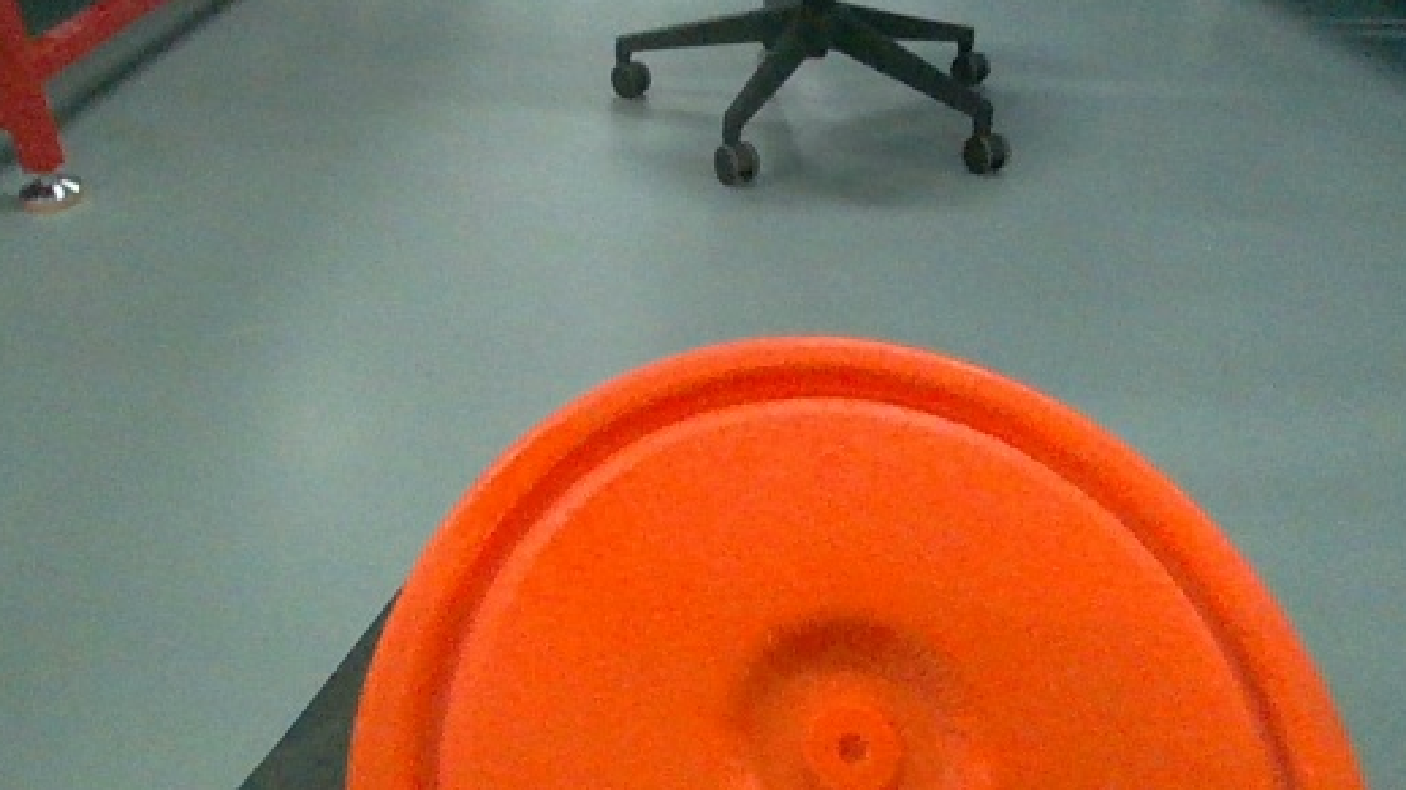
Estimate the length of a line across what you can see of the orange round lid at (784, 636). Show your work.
Physical span ~ 5.7 cm
Edge pixels: (384, 636), (1296, 636)
Span in the image = 1296 - 384 = 912 px
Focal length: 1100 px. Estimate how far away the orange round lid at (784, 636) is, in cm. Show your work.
Distance = focal length * physical span / span in the image = 1100 * 5.7 / 912 = 6.9 cm
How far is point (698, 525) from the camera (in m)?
0.07
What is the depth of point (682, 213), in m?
1.47
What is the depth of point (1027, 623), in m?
0.07
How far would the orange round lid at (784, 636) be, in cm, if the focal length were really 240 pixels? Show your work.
Distance = focal length * physical span / span in the image = 240 * 5.7 / 912 = 1.5 cm
